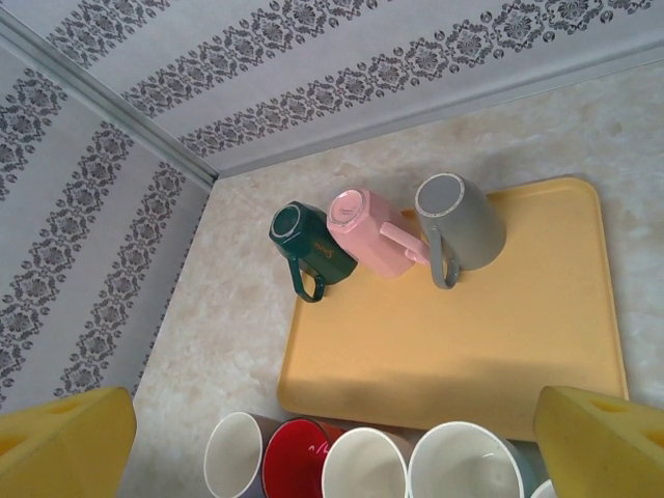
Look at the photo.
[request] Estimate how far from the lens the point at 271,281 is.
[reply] Roughly 65.4 centimeters.
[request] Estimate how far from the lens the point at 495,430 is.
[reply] Roughly 37.9 centimeters.
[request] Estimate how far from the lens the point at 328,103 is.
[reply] Roughly 68.2 centimeters.
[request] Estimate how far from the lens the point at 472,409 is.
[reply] Roughly 39.9 centimeters.
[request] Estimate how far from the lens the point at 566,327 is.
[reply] Roughly 38.3 centimeters.
